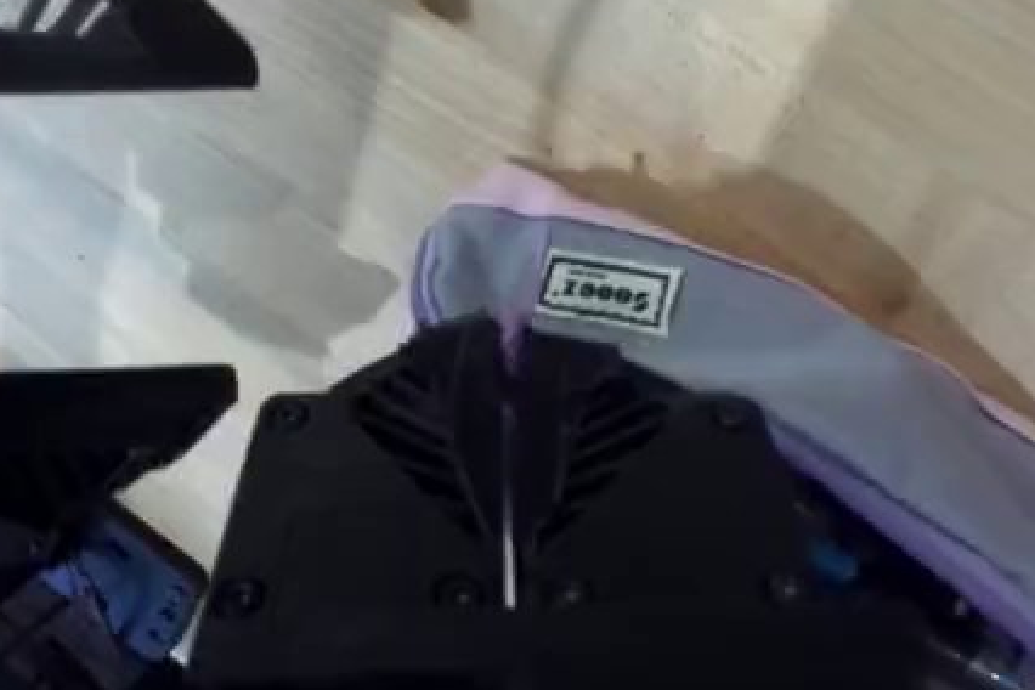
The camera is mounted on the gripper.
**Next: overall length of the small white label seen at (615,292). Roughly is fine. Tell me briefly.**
I'd guess 4 centimetres.

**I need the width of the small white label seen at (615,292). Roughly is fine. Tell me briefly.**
I'd say 2 centimetres.

